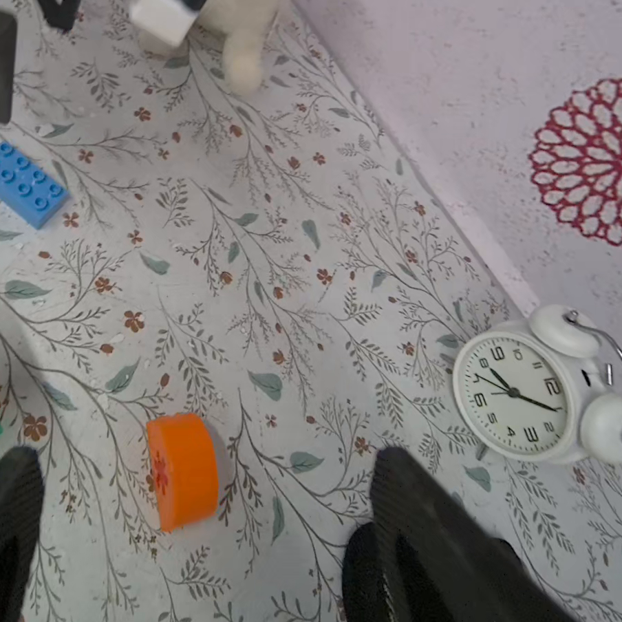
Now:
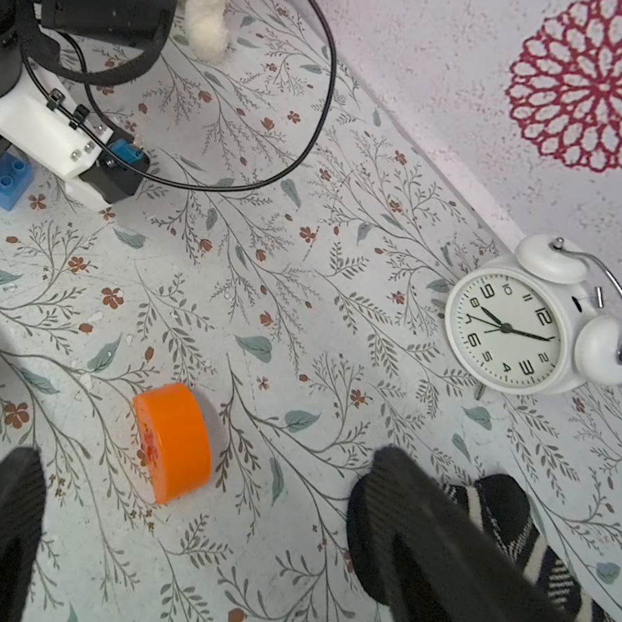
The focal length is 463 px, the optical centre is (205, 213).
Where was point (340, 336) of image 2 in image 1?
[349, 381]
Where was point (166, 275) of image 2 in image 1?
[186, 304]
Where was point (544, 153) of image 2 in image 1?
[562, 220]
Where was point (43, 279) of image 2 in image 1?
[70, 296]
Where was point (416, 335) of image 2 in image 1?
[423, 388]
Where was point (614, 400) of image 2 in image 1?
[615, 475]
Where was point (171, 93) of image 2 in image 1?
[204, 125]
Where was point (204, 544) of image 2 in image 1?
[203, 576]
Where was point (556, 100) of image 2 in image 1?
[579, 171]
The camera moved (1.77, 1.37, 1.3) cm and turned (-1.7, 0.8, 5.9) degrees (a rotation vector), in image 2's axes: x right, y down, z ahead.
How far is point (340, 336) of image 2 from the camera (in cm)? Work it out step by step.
Same point in image 1: (349, 381)
Lens distortion: small, but non-square pixels can throw off triangulation
Estimated depth ≈ 41.2 cm
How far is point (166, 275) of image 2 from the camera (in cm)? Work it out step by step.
Same point in image 1: (186, 304)
Lens distortion: small
With the camera's turn undone = (186, 304) rotated by (1.7, -0.8, -5.9) degrees = (188, 292)
Shift in x = 188 − 166 = 22 px
Pixels from centre = 188 − 205 = -17 px
Depth = (focal length × move right − pixels from centre × move ahead) ÷ shift = (463 × 1.77 − (-17) × 1.3) ÷ 22 = (819.51 − (-22.1)) ÷ 22 = 841.61 ÷ 22 = 38.3 cm
